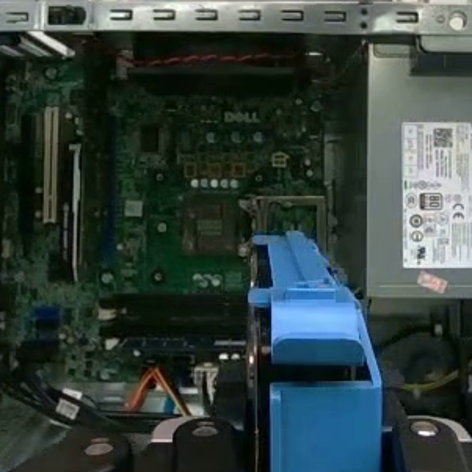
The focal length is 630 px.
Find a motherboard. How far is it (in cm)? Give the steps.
Position in the image: (143, 188)
Edge pixels: (5, 213), (327, 226)
Size in pixels = sqrt((327 - 5)^2 + (226 - 213)^2) = 322 px
Actual size ≈ 24.2 cm
Distance = focal length * actual size / size in pixels = 630 * 24.2 / 322 = 47.3 cm
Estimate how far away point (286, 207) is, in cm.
46.7
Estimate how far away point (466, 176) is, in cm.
33.2
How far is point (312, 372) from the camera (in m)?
0.122
